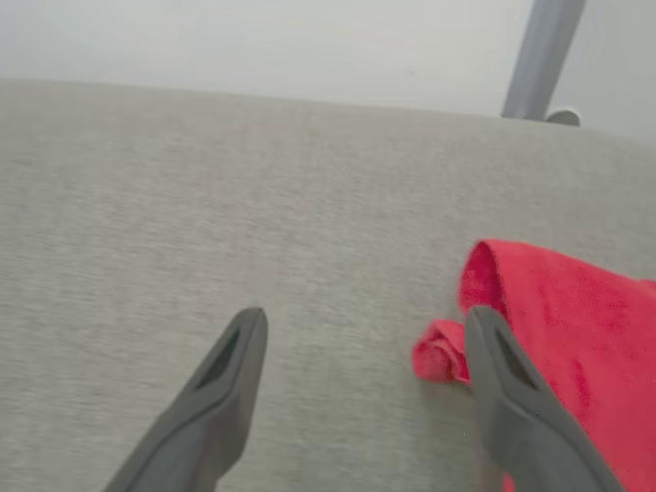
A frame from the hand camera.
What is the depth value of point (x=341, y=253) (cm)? 23.8 centimetres
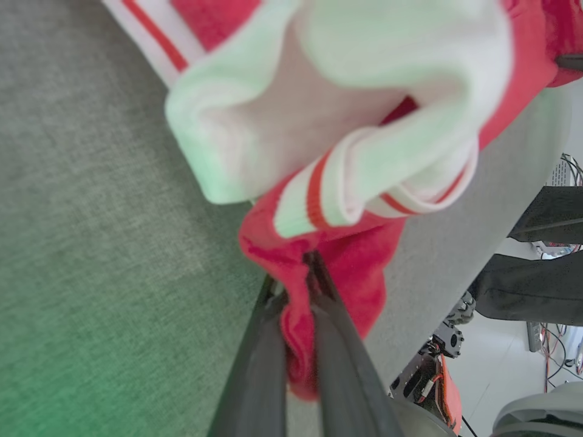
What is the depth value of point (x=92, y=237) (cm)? 8.3 centimetres
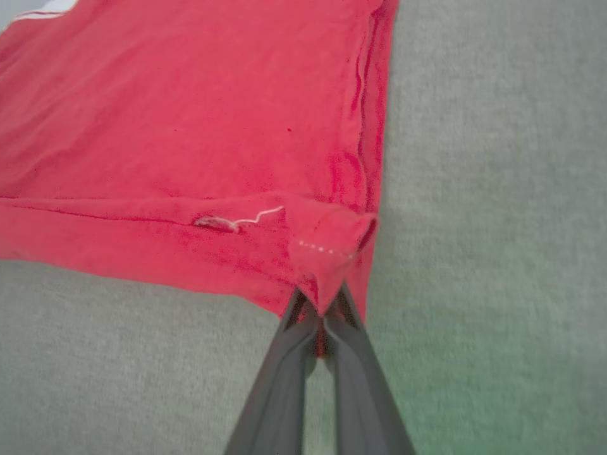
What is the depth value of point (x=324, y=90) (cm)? 16.0 centimetres
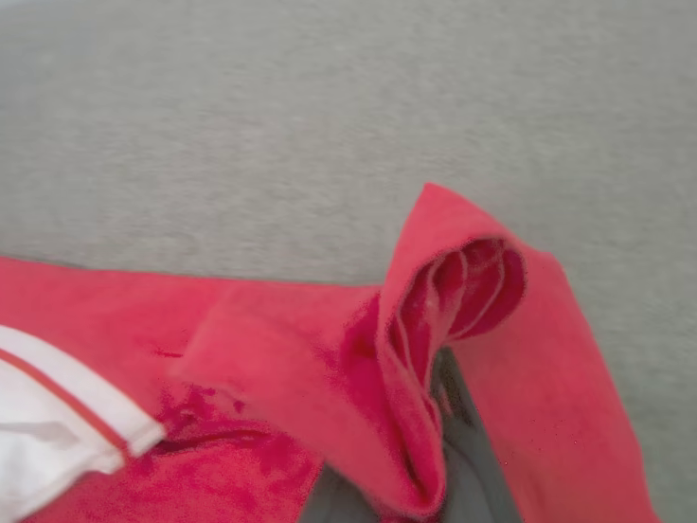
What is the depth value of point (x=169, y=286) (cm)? 20.4 centimetres
